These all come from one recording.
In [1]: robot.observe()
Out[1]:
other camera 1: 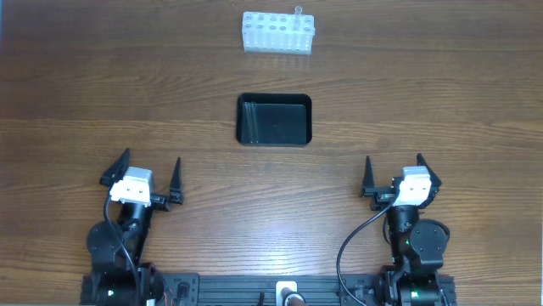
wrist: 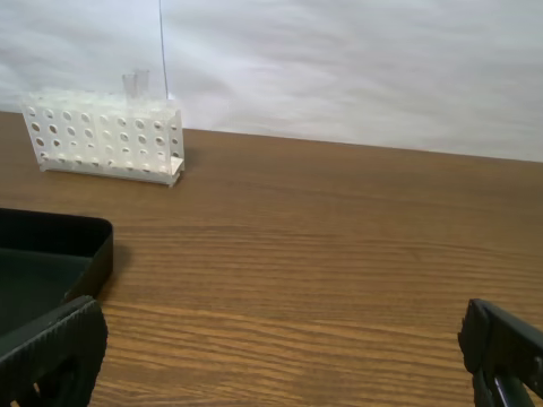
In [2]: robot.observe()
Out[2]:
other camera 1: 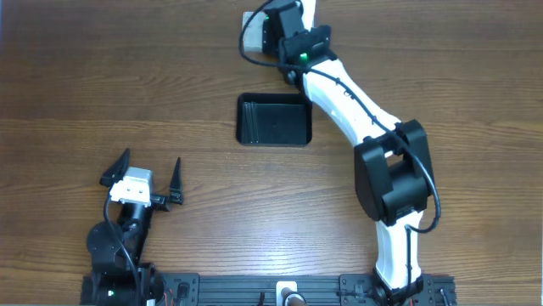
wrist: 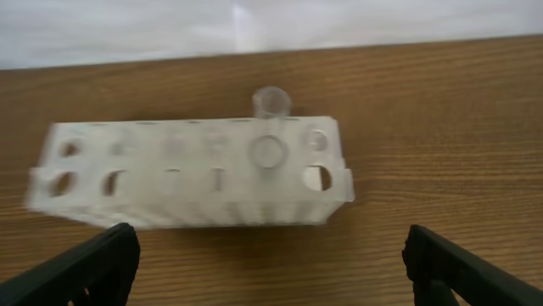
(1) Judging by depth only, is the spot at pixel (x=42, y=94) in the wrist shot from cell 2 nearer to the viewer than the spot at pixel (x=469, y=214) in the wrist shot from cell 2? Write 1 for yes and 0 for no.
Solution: 0
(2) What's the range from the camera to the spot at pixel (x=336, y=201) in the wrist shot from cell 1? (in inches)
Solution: 18.7
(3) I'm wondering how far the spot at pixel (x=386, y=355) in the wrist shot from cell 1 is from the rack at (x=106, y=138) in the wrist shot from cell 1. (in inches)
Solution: 15.1
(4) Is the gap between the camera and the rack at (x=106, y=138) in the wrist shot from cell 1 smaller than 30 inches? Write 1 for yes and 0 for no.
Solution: 1
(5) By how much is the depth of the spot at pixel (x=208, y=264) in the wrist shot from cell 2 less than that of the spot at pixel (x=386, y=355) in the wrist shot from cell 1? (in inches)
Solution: 2.2
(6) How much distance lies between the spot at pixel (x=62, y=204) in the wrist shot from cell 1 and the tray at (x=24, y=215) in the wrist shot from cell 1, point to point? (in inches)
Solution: 3.7
